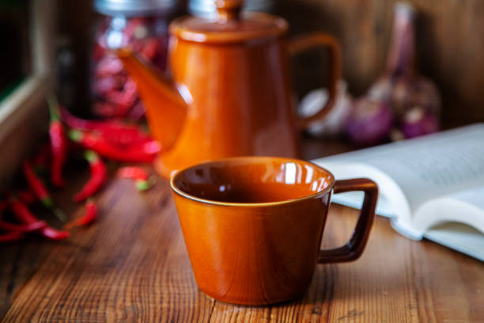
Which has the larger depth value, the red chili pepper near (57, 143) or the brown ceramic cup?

the red chili pepper

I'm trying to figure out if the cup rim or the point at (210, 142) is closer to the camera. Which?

the cup rim

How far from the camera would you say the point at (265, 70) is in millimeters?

691 mm

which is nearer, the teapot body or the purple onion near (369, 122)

the teapot body

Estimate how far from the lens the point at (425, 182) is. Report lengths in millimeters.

638 mm

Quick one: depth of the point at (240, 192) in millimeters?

555 mm

